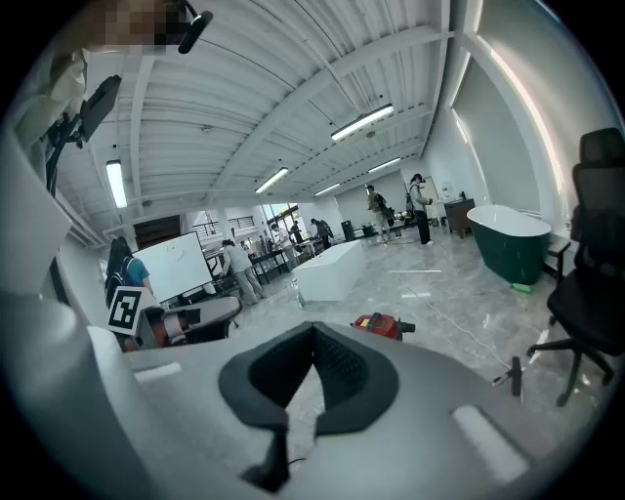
Prompt: what is distance of point x=186, y=288 to the camera
Round it.
Response: 6 ft

Prompt: At what distance from the camera does the white block @ x=328, y=269 appear? Round it.
Response: 6 ft

Prompt: Which one's further back, point x=360, y=129 or point x=331, y=201?
Response: Point x=331, y=201

